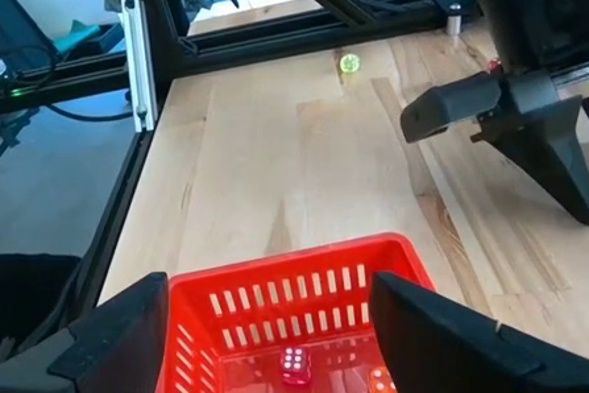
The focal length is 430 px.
Determine, in the wrist camera frame, whether the TCP must shift up or down to point straight at the red die at <295, 364>. Down
How far left or right should I steer the arm to line up with the basket at <293, 293>, in centimeters? 1.7 cm right
In image terms, is the red die at <295, 364> left of the end effector? True or false? False
To aim the TCP right at the basket at <293, 293>, is that up or down in the image? Down
From the tips of the fingers, how far forward along the approach axis is the red die at <295, 364>, in centimeters? ~6.9 cm
